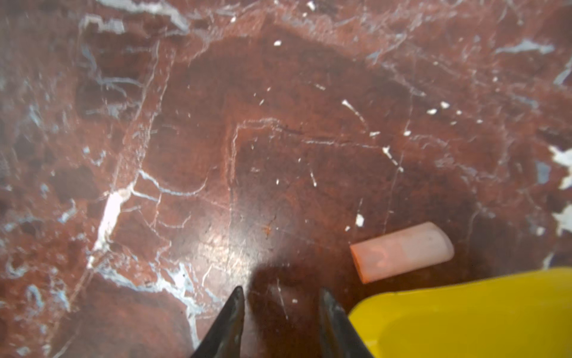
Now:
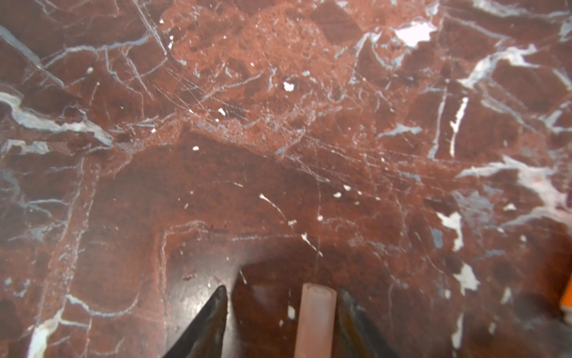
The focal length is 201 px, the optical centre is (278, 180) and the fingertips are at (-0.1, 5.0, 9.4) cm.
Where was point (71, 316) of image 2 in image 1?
[142, 189]
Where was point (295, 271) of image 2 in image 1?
[370, 182]
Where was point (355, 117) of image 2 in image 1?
[471, 26]
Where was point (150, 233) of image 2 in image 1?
[222, 125]
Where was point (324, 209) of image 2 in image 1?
[414, 125]
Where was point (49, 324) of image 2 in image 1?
[122, 192]
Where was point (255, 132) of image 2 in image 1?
[347, 32]
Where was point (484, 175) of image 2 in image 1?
out of view
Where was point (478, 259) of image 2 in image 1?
out of view
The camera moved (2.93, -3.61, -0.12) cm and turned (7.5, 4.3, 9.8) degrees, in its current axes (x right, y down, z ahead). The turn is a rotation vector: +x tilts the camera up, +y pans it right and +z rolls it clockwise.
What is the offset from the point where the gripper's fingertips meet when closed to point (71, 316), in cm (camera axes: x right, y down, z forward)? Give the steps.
Same point in image 1: (142, 189)
Lens distortion: small, but non-square pixels can throw off triangulation
Depth ≈ 11.1 cm
Right of the camera ≈ -11.5 cm
Down from the camera ≈ 7.0 cm
From the fingertips = (right, down, depth) − fingertips = (-11.5, 7.0, 11.1) − (-0.1, 5.0, 9.4) = (-11.4, 2.0, 1.7) cm
Between the fingers? no
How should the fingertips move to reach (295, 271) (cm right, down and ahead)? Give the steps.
Same point in image 1: (370, 182)
Lens distortion: small
Without the rotation = (370, 182) rotated by (-7.5, -4.3, -9.8) degrees = (354, 194)
Disparity in y = 194 − 271 = -77 px
Pixels from centre = 194 − 180 = 14 px
Depth = (focal length × move down − pixels from centre × move ahead) ÷ disparity = (201 × (-3.61) − 14 × (-0.12)) ÷ (-77) = (-725.61 − (-1.68)) ÷ (-77) = -723.93 ÷ (-77) = 9.4 cm
Right of the camera ≈ 0.8 cm
Down from the camera ≈ 4.0 cm
From the fingertips = (right, down, depth) − fingertips = (0.8, 4.0, 9.4) − (-0.1, 5.0, 9.4) = (0.9, -1.0, 0.0) cm
Between the fingers? yes
